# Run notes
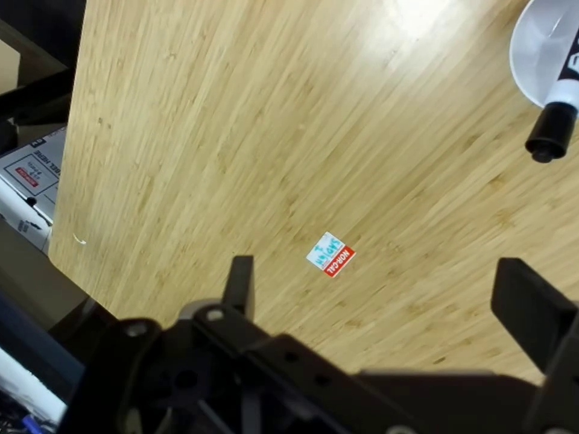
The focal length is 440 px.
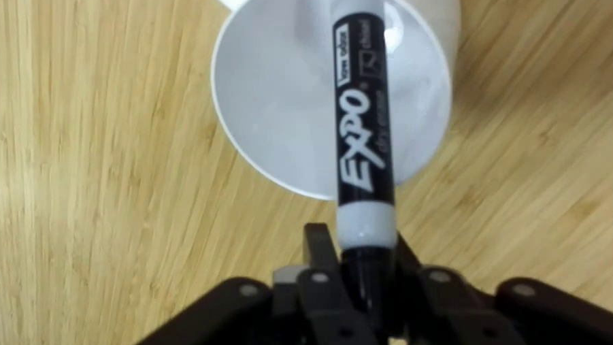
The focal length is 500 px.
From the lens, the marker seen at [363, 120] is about 15.4 cm away.
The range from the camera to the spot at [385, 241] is 14.4 cm.
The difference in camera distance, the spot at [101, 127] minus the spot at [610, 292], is 5.2 cm.
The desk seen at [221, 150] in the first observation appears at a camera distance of 45.9 cm.
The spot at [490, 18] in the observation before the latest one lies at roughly 29.0 cm from the camera.
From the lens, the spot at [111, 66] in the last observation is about 27.2 cm away.
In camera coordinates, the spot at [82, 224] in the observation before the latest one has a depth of 66.3 cm.
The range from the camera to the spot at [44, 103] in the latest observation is 30.4 cm.
